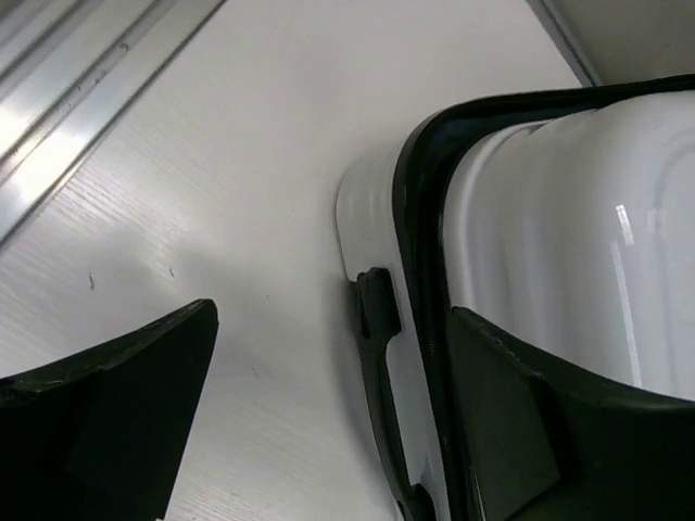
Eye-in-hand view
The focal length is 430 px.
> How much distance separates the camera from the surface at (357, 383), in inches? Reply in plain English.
The surface at (357, 383) sits about 14.2 inches away.
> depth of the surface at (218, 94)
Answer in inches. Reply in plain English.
Around 12.0 inches.
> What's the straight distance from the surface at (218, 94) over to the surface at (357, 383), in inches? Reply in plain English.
The distance is about 9.9 inches.
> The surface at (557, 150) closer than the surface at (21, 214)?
yes
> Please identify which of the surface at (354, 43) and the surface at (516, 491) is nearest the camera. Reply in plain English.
The surface at (516, 491).
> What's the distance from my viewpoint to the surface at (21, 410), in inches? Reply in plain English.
Its depth is about 2.4 inches.
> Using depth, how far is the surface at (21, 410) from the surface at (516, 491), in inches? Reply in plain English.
Around 3.6 inches.
